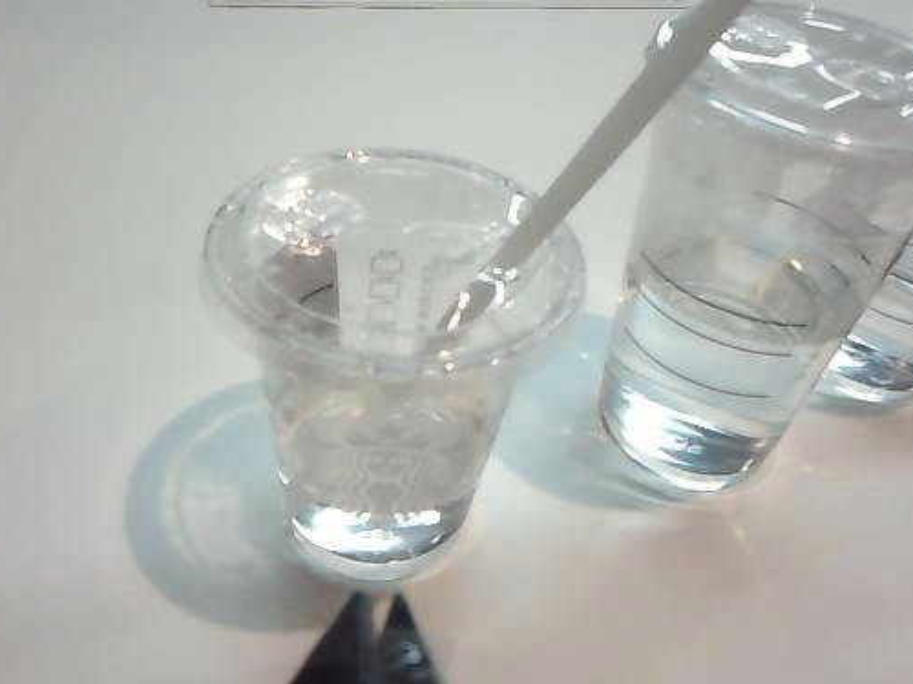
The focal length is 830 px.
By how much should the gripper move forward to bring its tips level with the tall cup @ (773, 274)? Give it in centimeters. About 13.8 centimetres.
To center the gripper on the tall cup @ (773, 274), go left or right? Right.
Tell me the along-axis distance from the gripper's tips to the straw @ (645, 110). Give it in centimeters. About 11.0 centimetres.
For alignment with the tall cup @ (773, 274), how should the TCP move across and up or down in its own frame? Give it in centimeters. Right 9.4 centimetres; down 2.7 centimetres.
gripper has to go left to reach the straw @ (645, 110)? No.
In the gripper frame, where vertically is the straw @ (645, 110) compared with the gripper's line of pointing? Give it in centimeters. Up 2.8 centimetres.
